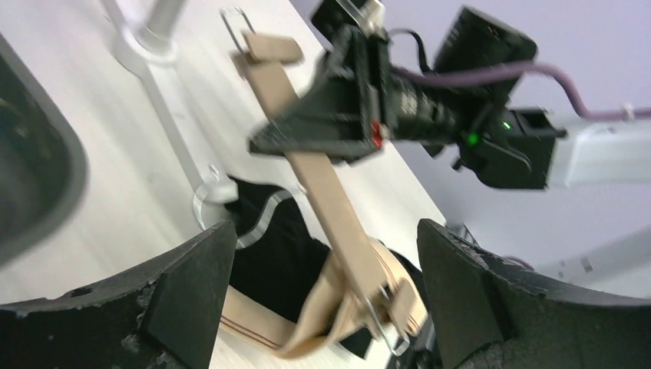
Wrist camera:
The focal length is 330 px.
> Camera distance of pixel [236, 53]? Use a full sentence.
In this image, the depth of pixel [236, 53] is roughly 241 mm.
> what is distance of pixel [307, 235] to the camera
Use a full sentence.
Pixel [307, 235] lies at roughly 359 mm from the camera.
> Pixel [192, 253] vs pixel [96, 294]: how much deeper into the scene is the first? Use a full sentence.
The depth offset of pixel [192, 253] relative to pixel [96, 294] is 30 mm.
> Measure how far pixel [558, 269] and pixel [236, 53] are from each other. Use a full sentence.
Pixel [558, 269] and pixel [236, 53] are 439 mm apart.
> Assess if pixel [51, 273] is at a larger distance from the camera than pixel [275, 276].
no
> distance from camera to pixel [558, 269]? Use a full sentence.
The distance from the camera to pixel [558, 269] is 409 mm.
